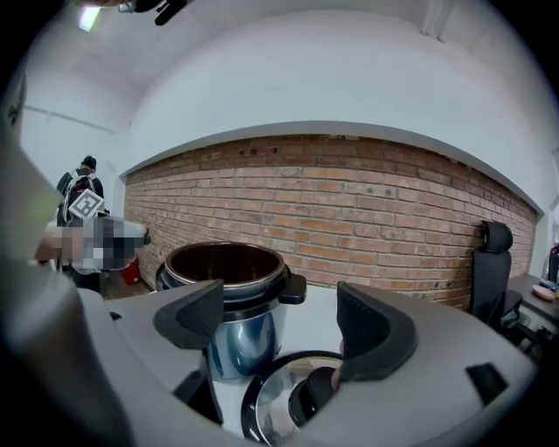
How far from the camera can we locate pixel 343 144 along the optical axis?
515mm

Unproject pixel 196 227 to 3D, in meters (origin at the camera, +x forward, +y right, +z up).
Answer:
(0.771, -0.535, -0.054)

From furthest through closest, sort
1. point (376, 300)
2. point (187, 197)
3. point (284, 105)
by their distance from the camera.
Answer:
point (187, 197), point (284, 105), point (376, 300)

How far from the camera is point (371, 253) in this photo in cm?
48.7

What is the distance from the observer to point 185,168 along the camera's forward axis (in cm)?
81.7

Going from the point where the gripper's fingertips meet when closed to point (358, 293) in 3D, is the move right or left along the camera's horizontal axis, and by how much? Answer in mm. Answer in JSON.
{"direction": "right", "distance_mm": 50}

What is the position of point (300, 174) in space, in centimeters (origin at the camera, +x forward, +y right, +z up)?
(57.6, 9.5, 20.3)

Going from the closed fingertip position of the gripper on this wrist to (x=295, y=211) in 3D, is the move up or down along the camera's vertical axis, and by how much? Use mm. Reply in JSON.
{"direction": "up", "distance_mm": 86}

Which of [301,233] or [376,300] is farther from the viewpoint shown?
[301,233]

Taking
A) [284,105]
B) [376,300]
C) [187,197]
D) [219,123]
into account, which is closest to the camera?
[376,300]

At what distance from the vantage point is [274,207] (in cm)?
61.0

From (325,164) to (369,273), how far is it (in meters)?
0.52

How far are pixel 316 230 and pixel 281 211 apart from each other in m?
0.18

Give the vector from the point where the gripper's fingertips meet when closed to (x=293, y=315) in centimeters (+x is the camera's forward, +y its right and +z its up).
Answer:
(23.8, 4.9, -23.7)

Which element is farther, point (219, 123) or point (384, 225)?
point (219, 123)

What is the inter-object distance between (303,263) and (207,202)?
2.101 feet

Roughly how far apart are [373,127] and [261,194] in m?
0.56

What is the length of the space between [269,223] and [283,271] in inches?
16.16

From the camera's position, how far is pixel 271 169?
2.024 ft

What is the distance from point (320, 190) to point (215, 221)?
59.0 cm

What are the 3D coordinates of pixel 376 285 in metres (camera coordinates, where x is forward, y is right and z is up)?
(0.476, 0.438, -0.300)

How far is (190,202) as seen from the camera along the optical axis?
0.79 meters

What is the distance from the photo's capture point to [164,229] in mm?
901

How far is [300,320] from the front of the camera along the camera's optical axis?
12.72 inches

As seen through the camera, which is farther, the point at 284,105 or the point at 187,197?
the point at 187,197

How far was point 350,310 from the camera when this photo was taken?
0.06m

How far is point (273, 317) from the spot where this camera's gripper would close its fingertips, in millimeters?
130
